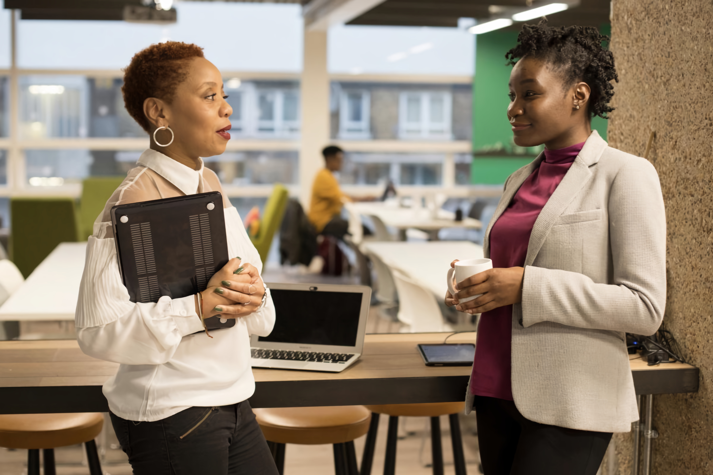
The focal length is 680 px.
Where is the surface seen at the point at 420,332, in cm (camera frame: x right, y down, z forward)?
(21, 31, 220)

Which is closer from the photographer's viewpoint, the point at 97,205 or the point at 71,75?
the point at 97,205

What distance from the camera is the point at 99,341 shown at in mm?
1175

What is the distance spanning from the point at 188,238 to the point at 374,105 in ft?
27.8

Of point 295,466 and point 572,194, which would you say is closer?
point 572,194

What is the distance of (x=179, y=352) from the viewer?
1.26m

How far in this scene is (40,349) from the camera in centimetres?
190

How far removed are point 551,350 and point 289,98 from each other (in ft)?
27.5

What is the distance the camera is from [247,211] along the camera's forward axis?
9.18 m

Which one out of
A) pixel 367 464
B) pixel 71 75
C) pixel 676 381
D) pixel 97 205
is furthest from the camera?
pixel 71 75

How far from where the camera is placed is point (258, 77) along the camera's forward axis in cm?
910

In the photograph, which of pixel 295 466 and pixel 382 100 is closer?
pixel 295 466

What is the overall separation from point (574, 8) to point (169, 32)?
511 centimetres

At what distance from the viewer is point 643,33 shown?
73.5 inches

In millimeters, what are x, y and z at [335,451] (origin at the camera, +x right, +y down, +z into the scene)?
(-63, 644, 2031)

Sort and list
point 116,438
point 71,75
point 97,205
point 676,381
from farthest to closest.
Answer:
point 71,75
point 97,205
point 116,438
point 676,381

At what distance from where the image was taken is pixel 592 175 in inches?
51.9

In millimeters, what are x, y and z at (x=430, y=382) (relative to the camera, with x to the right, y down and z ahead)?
(181, 357, 1668)

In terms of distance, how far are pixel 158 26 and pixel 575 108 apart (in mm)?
8498

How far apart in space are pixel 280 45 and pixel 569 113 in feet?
27.4

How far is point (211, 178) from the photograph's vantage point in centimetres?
141

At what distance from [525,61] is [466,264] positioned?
1.38 feet

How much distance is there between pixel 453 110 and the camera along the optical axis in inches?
382
